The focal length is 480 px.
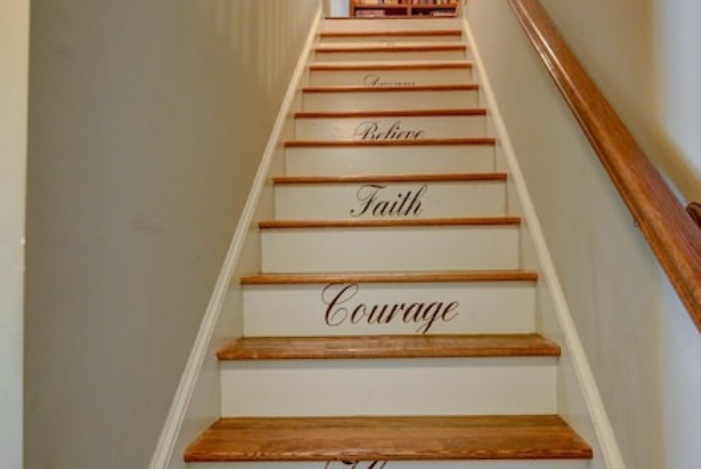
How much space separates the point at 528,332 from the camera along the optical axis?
1.34 m

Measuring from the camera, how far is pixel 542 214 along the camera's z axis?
53.0 inches

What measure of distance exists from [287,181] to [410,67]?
3.87 ft

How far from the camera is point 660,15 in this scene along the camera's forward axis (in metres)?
0.70

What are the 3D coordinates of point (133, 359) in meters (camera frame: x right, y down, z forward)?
(-0.38, 0.22, 0.89)

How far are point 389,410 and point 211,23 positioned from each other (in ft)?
3.59

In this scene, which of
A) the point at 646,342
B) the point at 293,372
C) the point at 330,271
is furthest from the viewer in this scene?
the point at 330,271

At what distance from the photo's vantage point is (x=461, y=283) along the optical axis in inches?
53.7

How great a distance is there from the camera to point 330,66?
267cm

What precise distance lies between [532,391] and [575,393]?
0.48 ft

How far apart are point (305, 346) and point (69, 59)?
2.69 feet

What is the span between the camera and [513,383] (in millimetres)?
1172

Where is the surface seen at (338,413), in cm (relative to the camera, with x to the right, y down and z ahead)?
(-2, 45, 121)

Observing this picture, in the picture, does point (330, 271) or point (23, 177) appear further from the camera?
point (330, 271)

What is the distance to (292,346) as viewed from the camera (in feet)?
4.18

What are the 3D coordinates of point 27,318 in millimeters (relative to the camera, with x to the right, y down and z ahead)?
(-398, 104, 640)

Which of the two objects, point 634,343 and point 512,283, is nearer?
point 634,343

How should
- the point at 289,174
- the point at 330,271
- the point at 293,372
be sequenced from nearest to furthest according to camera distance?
1. the point at 293,372
2. the point at 330,271
3. the point at 289,174

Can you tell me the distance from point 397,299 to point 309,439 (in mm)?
469

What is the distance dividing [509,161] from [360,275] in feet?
2.38

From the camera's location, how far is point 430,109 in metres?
2.26

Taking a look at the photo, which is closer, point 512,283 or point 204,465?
point 204,465

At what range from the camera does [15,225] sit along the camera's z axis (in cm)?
63
